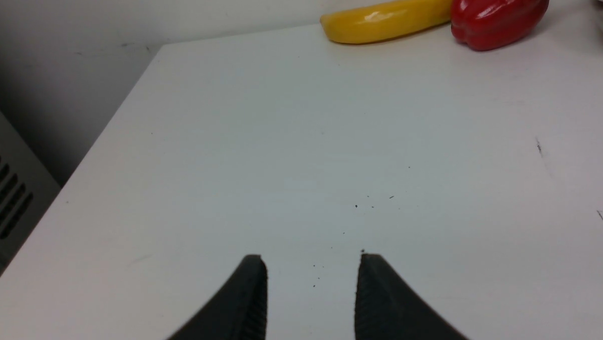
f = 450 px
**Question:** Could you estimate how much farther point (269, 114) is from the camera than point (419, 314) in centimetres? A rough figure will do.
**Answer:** 33

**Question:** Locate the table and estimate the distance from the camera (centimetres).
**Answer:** (280, 138), 39 centimetres

